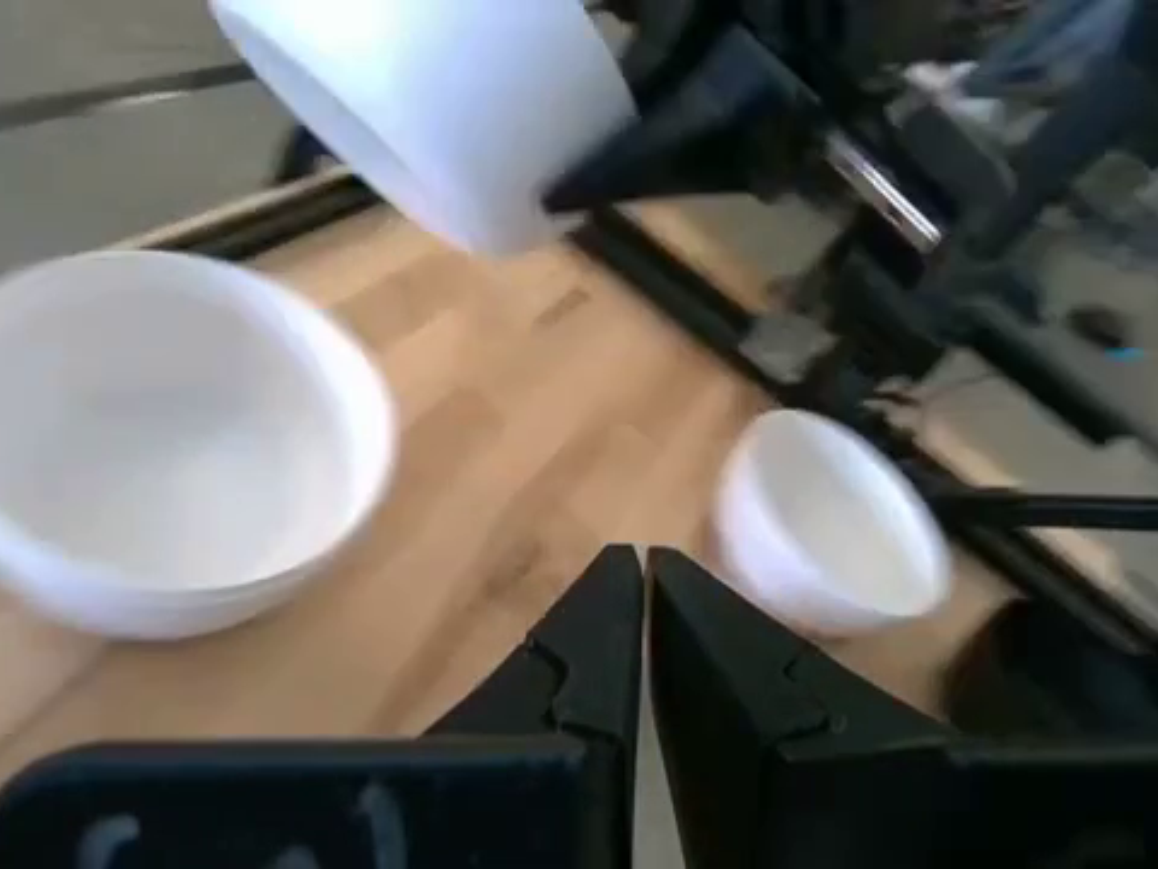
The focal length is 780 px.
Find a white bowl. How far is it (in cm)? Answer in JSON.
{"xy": [819, 496], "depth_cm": 56.9}
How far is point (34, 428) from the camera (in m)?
0.302
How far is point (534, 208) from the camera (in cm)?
24.4
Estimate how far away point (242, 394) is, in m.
0.363
